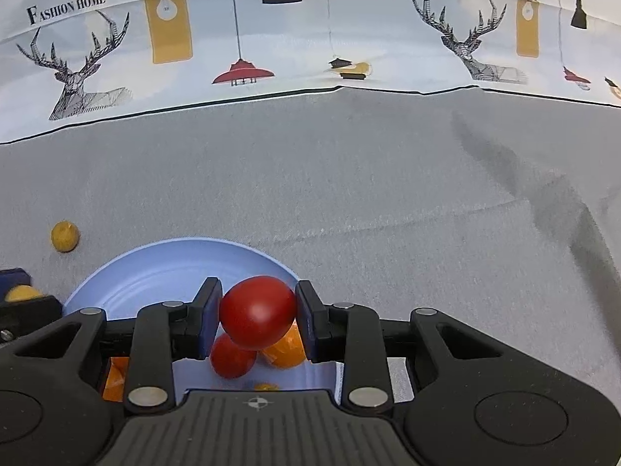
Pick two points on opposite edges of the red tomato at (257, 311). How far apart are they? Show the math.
Real size ≈ 2.8 cm
Edges: (228, 334), (289, 288)
Size in the image = √((289 − 228)² + (334 − 288)²) = 76 px
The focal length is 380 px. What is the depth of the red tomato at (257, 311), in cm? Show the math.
Depth = focal length × real size ÷ size in the image = 380 × 2.8 ÷ 76 = 14.0 cm
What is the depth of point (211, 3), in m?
0.49
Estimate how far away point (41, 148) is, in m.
0.42
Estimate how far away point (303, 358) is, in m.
0.22
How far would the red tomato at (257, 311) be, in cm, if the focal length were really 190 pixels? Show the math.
Depth = focal length × real size ÷ size in the image = 190 × 2.8 ÷ 76 = 7.0 cm
